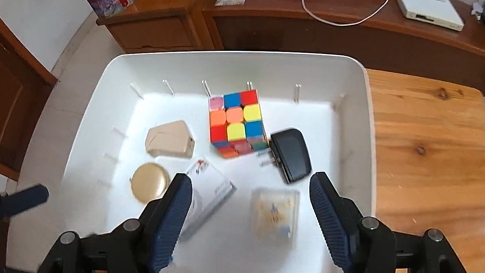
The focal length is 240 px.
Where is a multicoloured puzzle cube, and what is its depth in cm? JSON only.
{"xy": [236, 122], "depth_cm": 23.2}
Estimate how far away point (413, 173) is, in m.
0.232
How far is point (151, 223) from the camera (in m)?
0.075
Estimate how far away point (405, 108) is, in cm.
27.2
